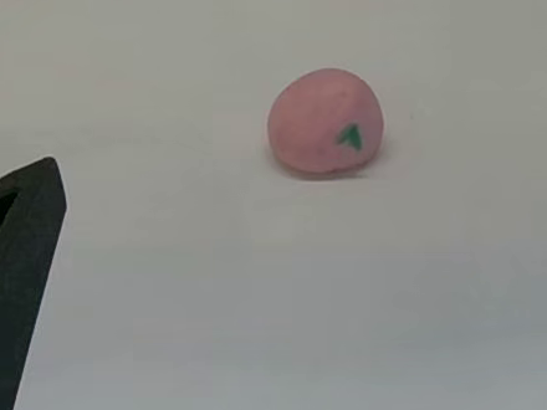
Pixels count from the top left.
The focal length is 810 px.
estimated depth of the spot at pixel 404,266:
14.6 inches.
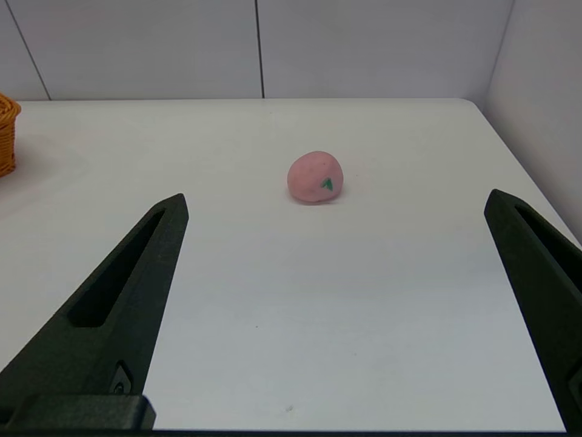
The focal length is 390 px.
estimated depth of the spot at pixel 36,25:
24.3 inches.
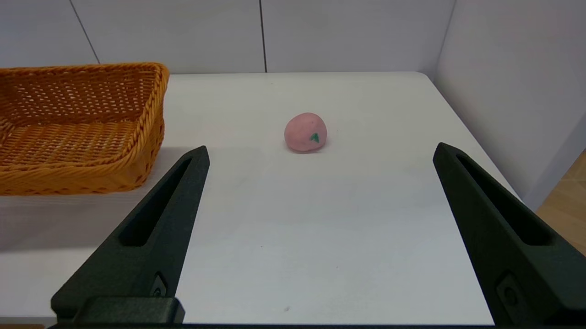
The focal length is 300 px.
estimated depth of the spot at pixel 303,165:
15.9 inches.
